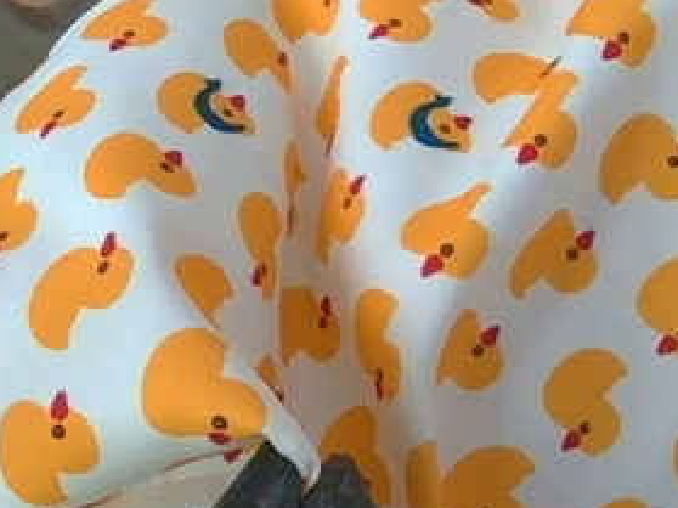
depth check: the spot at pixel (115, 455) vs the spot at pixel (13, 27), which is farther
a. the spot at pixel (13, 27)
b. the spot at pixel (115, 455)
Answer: a.
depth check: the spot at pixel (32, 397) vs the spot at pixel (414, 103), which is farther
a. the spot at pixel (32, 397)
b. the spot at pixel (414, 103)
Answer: b.
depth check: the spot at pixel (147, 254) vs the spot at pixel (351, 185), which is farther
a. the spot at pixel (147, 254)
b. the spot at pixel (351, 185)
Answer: b.
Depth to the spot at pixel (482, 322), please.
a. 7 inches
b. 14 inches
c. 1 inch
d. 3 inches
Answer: a.
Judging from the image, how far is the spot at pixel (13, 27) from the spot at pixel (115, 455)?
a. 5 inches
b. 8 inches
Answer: b.
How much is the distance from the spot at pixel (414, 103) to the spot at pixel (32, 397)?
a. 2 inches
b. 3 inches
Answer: b.
